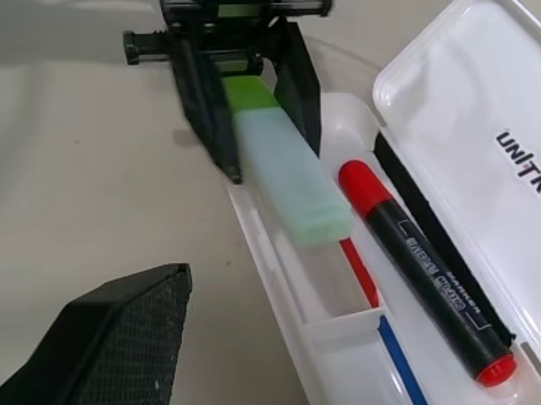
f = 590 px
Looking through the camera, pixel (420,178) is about twenty-nine centimetres away.
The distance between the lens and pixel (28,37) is thirty-five centimetres.
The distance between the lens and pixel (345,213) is twenty-four centimetres.
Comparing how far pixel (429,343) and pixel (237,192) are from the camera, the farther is pixel (237,192).
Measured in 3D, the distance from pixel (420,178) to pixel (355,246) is five centimetres.
